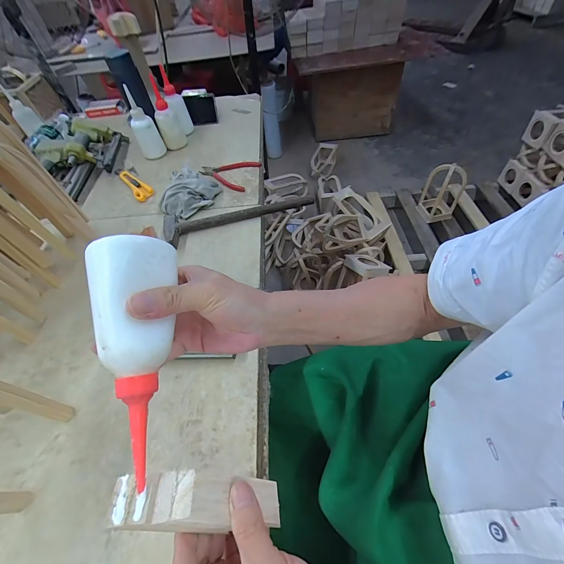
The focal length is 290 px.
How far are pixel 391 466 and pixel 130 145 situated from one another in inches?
39.56

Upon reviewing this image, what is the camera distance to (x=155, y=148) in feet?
2.547

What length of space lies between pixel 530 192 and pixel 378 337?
1.573 meters

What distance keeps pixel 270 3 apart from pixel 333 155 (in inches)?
40.97

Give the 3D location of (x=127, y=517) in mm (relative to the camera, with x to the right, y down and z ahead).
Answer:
(-102, 155, 188)

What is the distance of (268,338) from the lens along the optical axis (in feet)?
0.849

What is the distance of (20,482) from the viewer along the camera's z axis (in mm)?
348

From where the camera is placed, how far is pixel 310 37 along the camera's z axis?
5.608 ft

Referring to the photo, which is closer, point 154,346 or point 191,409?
point 154,346

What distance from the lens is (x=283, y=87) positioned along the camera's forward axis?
215.7cm

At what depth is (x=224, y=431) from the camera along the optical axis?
361 millimetres

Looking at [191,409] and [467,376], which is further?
[191,409]

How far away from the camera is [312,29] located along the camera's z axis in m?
1.694

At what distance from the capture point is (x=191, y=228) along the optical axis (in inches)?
23.02

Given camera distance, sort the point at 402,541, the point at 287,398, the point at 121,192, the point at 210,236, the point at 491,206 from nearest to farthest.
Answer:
the point at 402,541 → the point at 287,398 → the point at 210,236 → the point at 121,192 → the point at 491,206

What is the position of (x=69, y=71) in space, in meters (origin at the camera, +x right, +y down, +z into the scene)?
(-1.152, -1.145, 1.548)

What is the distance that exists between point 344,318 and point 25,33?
167.1 cm

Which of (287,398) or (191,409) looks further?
(287,398)

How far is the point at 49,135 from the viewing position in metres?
0.865

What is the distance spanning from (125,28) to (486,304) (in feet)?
3.833

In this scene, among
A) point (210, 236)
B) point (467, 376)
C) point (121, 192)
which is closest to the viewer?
point (467, 376)

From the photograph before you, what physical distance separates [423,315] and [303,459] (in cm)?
34.4

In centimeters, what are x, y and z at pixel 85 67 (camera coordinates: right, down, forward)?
(-106.1, -115.6, 154.0)
